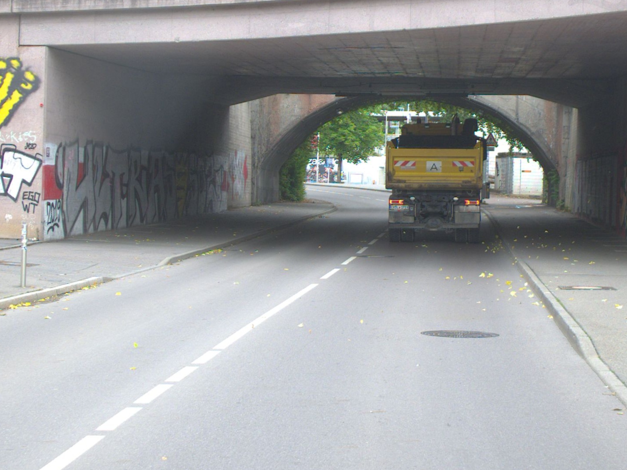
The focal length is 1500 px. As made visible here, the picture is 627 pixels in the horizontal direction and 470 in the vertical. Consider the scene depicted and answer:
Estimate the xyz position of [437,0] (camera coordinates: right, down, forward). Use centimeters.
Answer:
(239, -448, 2888)

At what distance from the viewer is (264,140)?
228 feet

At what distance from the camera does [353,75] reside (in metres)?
46.6

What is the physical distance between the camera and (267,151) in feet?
229

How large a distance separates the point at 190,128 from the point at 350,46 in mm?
16959

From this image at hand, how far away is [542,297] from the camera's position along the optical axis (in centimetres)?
2166

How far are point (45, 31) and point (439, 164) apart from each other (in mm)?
10981

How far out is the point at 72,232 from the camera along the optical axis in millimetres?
35286

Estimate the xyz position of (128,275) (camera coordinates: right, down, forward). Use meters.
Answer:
(-3.26, 0.70, 26.50)

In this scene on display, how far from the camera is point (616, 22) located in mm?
27598

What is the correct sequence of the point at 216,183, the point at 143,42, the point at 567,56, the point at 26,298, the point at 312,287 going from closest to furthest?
the point at 26,298 < the point at 312,287 < the point at 143,42 < the point at 567,56 < the point at 216,183

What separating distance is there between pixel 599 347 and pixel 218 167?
4172 cm

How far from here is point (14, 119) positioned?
113ft

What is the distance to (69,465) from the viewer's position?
8.58 m

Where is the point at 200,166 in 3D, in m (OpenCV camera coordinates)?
(-3.90, -2.34, 51.73)

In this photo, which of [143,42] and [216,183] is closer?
[143,42]

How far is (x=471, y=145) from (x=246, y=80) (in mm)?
9371

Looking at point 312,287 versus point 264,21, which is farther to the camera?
point 264,21

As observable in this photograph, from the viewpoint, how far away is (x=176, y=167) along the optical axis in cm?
4759

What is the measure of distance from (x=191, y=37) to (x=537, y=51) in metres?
8.16

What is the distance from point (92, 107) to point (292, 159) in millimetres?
39110

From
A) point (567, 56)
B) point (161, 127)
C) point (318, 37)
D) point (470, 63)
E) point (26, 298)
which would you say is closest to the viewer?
point (26, 298)
